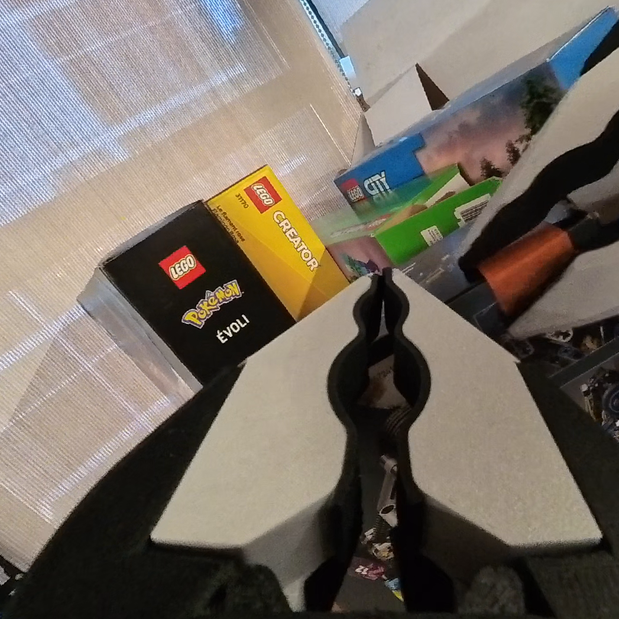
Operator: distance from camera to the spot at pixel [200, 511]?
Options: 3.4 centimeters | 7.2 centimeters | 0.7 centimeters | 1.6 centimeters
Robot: 7.2 centimeters
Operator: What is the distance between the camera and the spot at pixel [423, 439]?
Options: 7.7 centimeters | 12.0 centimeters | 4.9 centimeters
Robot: 7.7 centimeters
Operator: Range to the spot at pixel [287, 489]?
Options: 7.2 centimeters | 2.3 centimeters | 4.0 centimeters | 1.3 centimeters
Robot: 7.2 centimeters
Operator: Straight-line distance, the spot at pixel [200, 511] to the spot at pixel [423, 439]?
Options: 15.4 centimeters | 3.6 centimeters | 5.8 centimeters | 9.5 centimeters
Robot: 3.6 centimeters
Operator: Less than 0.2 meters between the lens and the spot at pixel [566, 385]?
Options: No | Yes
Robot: Yes
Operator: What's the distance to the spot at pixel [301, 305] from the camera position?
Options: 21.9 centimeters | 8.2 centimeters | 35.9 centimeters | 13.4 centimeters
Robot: 35.9 centimeters
